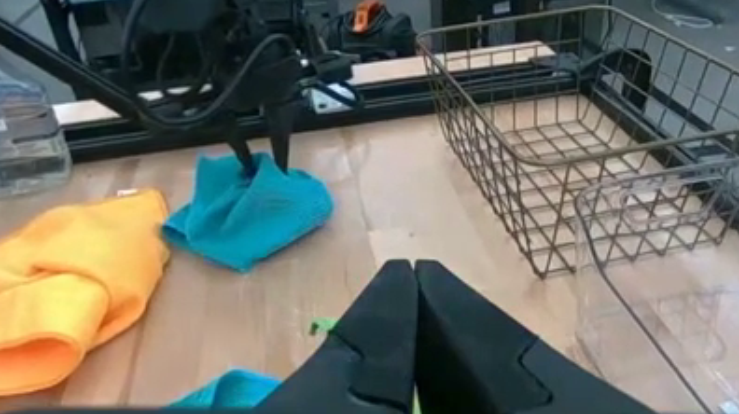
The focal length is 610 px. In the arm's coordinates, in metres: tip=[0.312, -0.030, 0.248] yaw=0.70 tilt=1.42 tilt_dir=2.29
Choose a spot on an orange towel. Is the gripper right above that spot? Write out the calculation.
Orange towel: at (30, 299)
Going straight down, the gripper lands: below the image
Gap right in the image ~ -0.274 m
Gap up in the image ~ 0.249 m
Image right, in the arm's axes = (cos(yaw), sin(yaw)) = (cos(0.70), sin(0.70)) = (0.765, 0.644)
Image up, in the arm's axes = (-sin(yaw), cos(yaw)) = (-0.644, 0.765)
Move = gap right * image right + gap up * image up = -0.274 * (0.765, 0.644) + 0.249 * (-0.644, 0.765) = (-0.370, 0.014) m
Goal = tip + move = (0.312, -0.030) + (-0.370, 0.014) = (-0.058, -0.016) m
Length of the move = sqrt((-0.370)**2 + 0.014**2) = 0.370 m
Lined up (within 0.02 m)? 0.370 >= 0.02, so no
